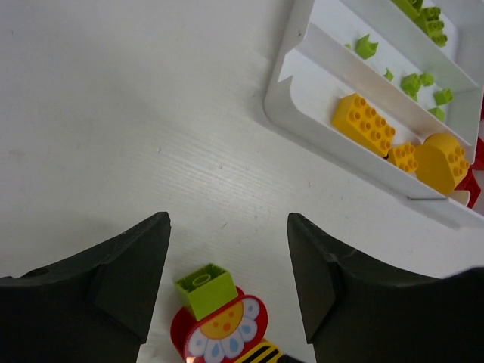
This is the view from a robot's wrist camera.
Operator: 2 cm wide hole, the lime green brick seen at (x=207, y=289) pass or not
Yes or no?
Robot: no
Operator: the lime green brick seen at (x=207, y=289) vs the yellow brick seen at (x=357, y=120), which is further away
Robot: the yellow brick
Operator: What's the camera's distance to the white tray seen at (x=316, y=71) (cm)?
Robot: 27.9 cm
